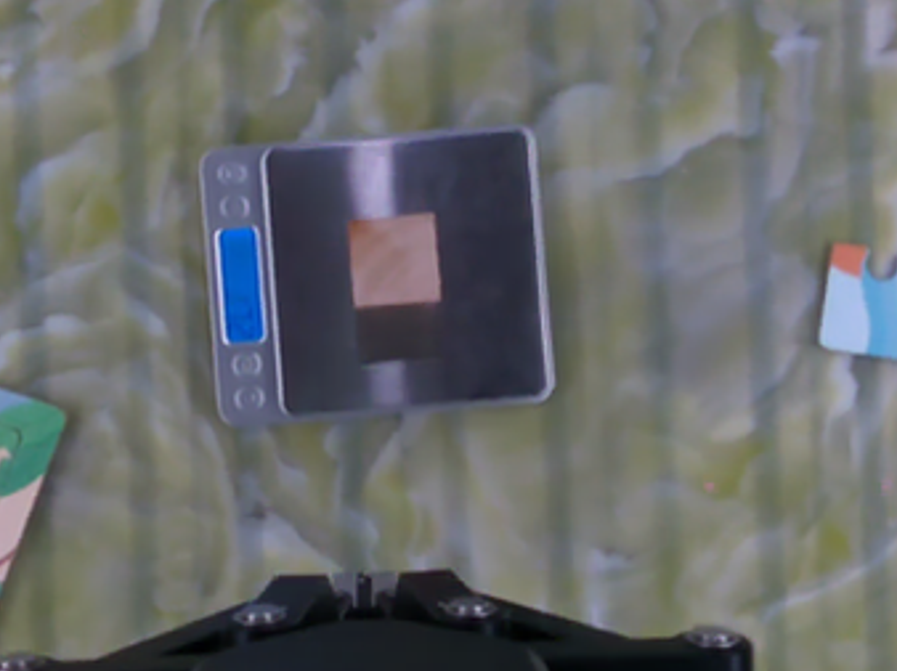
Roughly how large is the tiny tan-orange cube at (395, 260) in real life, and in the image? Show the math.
Physical size ≈ 3.0 cm
Edges: (350, 263), (435, 258)
Size in pixels = √((435 − 350)² + (263 − 258)²) = 85 px
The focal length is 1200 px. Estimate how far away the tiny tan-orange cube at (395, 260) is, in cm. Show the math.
Distance = focal length × physical size / size in pixels = 1200 × 3.0 / 85 = 42.4 cm
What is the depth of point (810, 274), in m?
0.469
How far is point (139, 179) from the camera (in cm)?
46.7
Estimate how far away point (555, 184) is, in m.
0.468
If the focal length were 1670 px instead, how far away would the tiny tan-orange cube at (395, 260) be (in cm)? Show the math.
Distance = focal length × physical size / size in pixels = 1670 × 3.0 / 85 = 58.9 cm
